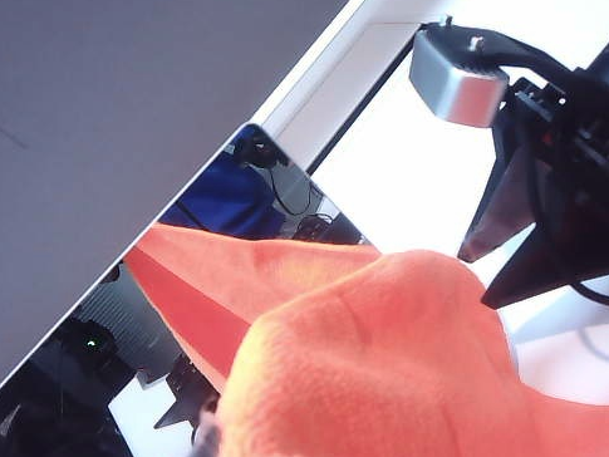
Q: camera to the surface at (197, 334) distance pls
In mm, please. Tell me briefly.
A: Looks like 232 millimetres.
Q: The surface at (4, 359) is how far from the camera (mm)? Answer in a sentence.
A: That's 546 millimetres.
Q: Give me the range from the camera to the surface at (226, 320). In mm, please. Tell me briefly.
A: Estimated at 237 millimetres.
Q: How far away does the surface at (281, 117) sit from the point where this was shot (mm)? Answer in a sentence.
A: It's about 656 millimetres away.
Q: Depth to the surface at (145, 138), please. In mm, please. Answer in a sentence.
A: That's 574 millimetres.
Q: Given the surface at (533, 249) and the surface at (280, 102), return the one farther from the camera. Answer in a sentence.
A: The farther one is the surface at (280, 102).
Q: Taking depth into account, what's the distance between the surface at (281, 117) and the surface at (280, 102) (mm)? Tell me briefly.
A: About 32 millimetres.
